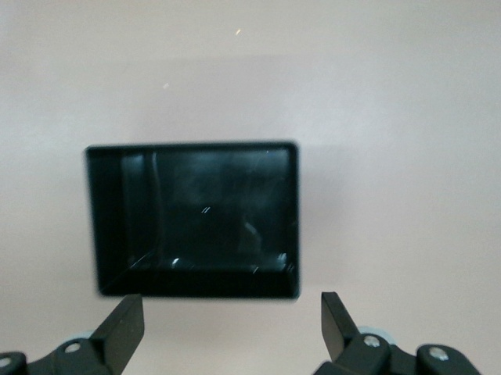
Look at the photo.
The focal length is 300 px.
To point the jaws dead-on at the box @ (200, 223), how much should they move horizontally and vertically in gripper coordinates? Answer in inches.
The alignment correction needed for the box @ (200, 223) in the gripper's own frame is 3.1 in to the left and 1.8 in down.
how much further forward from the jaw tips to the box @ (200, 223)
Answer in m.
Around 0.378 m forward.
